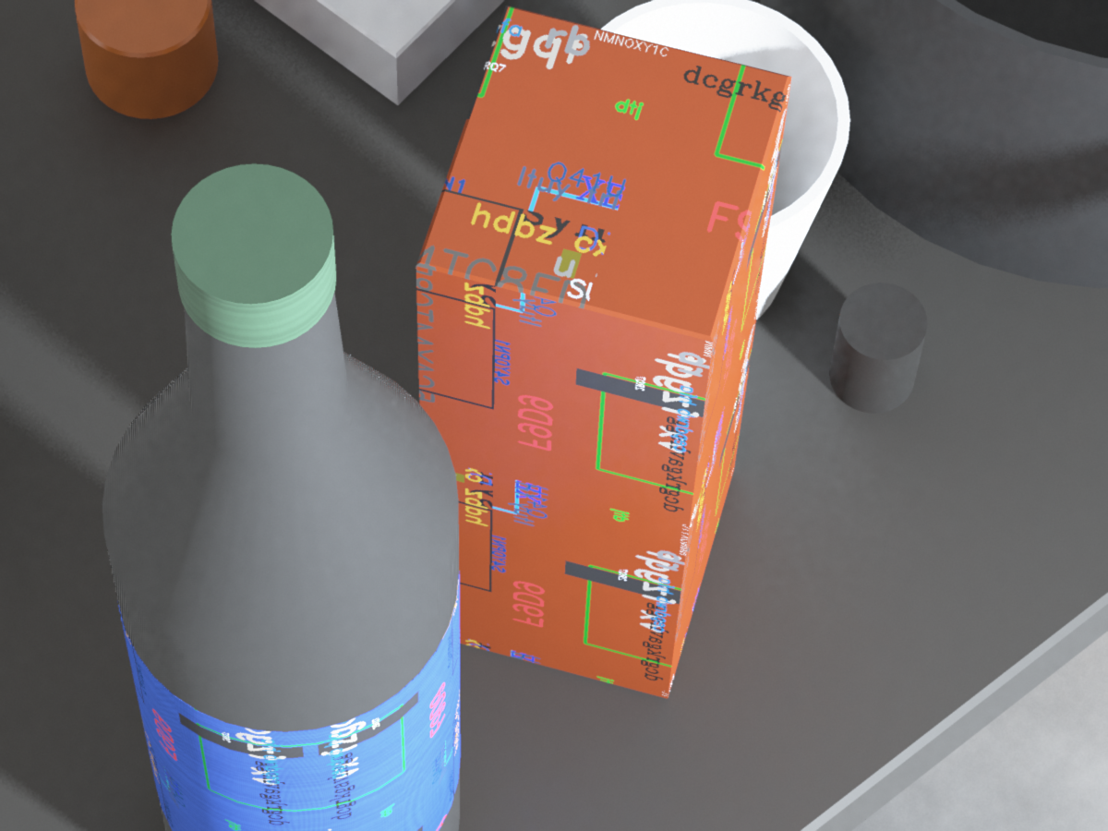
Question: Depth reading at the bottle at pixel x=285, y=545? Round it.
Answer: 0.74 metres.

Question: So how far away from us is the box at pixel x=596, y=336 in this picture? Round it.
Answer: 0.80 metres.

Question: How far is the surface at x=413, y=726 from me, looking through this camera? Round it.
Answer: 0.82 metres.

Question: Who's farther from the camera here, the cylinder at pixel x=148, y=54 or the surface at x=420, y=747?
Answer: The cylinder at pixel x=148, y=54.

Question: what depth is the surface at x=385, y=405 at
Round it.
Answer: 0.75 metres.

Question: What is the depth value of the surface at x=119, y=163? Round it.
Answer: 1.03 metres.

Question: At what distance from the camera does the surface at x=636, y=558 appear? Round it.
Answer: 0.89 metres.

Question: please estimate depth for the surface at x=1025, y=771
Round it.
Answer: 1.73 metres.

